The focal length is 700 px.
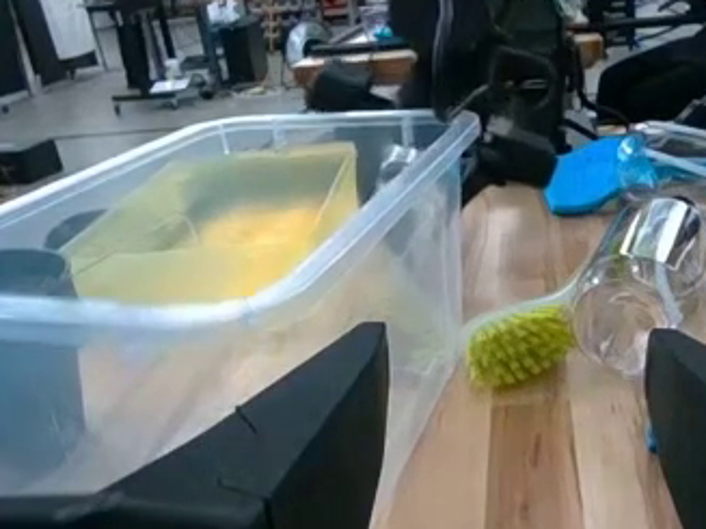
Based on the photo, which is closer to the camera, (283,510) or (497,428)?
(283,510)

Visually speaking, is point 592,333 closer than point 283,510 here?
No

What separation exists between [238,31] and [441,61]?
4254 mm

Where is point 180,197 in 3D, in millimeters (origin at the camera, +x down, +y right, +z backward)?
(-39, -97, -424)

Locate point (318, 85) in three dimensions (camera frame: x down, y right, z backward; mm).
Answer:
(-129, -23, -509)

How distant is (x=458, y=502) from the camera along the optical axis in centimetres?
33.1

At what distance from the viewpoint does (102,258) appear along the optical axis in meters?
0.375

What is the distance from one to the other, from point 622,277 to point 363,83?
0.765 feet

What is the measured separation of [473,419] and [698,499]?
30.7cm

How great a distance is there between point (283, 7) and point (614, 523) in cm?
440.2

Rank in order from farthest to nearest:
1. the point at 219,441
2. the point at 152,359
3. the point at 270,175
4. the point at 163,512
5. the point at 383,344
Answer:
the point at 270,175 > the point at 152,359 > the point at 383,344 > the point at 219,441 > the point at 163,512

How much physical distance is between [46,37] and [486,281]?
4.609m

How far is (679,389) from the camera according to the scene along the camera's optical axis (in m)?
0.088

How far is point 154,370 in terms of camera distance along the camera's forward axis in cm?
23.9

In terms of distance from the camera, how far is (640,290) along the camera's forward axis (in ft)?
1.224

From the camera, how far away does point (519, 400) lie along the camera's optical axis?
391 mm

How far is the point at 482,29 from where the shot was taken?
1.330ft

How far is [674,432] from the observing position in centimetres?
9.0

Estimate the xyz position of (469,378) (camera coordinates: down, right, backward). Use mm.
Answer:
(69, 71, -417)

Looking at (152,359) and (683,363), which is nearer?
(683,363)

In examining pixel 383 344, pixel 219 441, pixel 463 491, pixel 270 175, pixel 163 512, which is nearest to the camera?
pixel 163 512

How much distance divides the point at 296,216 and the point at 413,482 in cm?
16.0

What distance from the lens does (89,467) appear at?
10.50 inches
